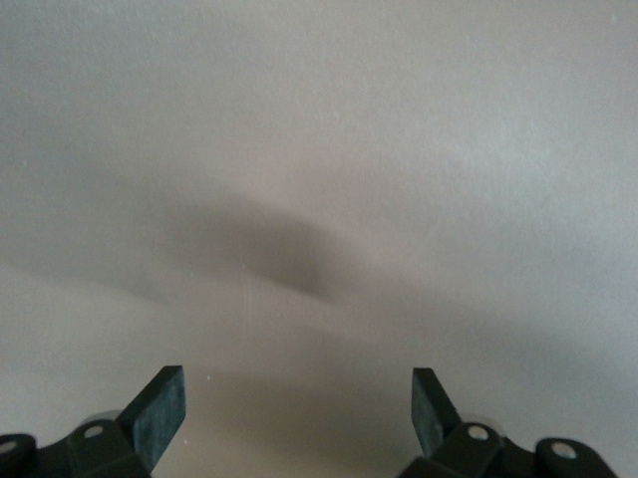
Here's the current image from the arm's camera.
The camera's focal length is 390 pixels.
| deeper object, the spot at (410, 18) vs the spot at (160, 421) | The spot at (410, 18) |
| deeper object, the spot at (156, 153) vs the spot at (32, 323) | The spot at (32, 323) |
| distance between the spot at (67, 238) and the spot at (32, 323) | 6.1 cm |
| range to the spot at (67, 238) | 20.3 cm |
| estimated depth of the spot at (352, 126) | 18.5 cm |
